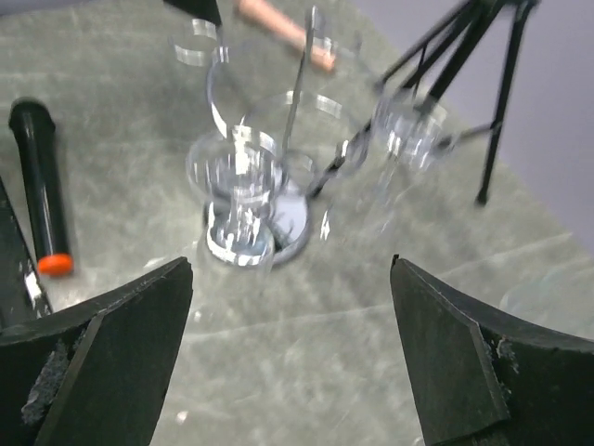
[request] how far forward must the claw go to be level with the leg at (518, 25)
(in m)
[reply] 0.30 m ahead.
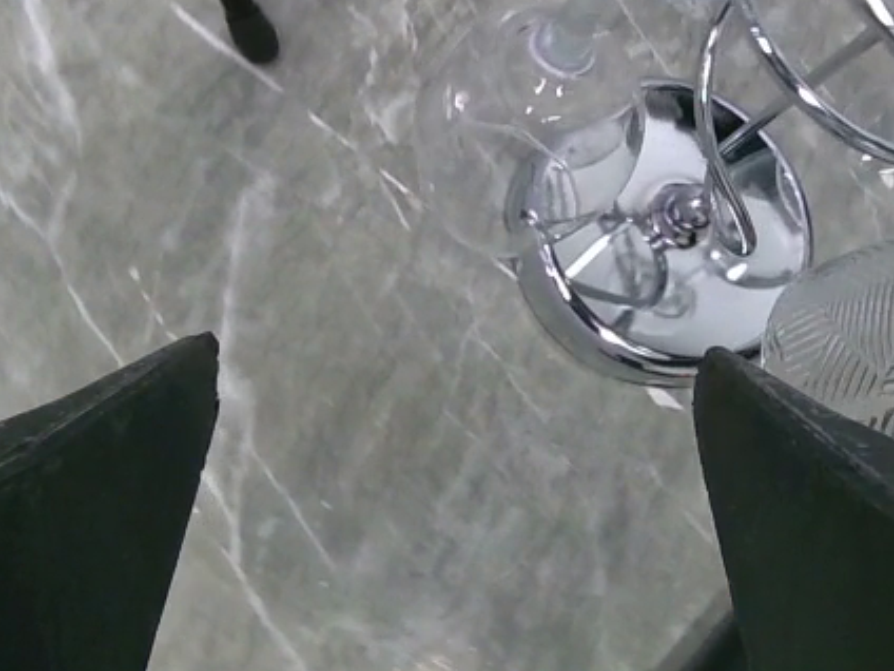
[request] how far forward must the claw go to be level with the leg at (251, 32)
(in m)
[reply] 0.22 m ahead.
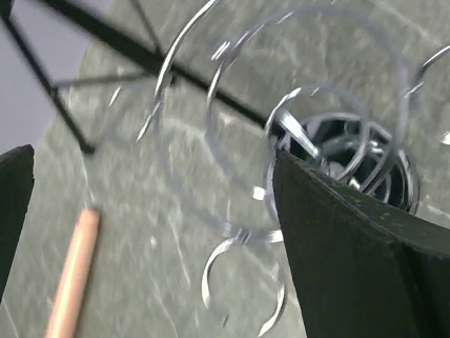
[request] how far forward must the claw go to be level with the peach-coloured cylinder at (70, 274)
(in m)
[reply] 0.09 m ahead.
